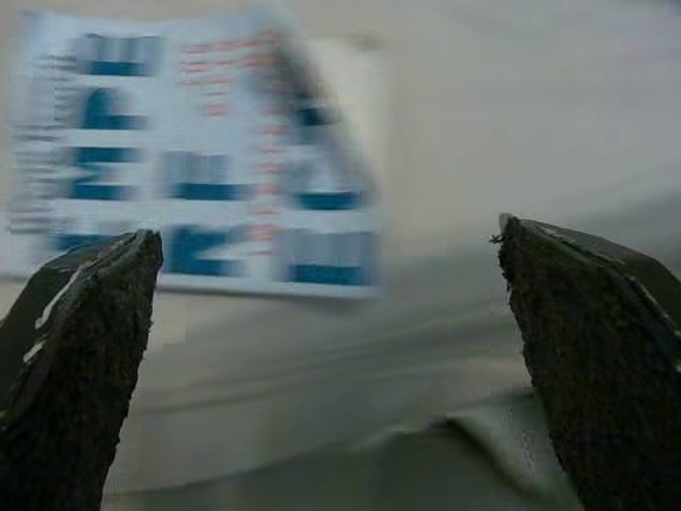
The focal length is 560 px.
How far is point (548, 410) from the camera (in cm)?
8.8
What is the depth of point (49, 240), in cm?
27.4
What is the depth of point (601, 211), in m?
0.260
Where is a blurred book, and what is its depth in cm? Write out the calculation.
Pixel: (189, 157)
Opposite edges: (183, 290), (198, 18)
Span in pixels = √((198 − 183)² + (290 − 18)²) = 272 px
Physical span ≈ 13.9 cm
Depth = focal length × physical span / span in pixels = 560 × 13.9 / 272 = 28.6 cm
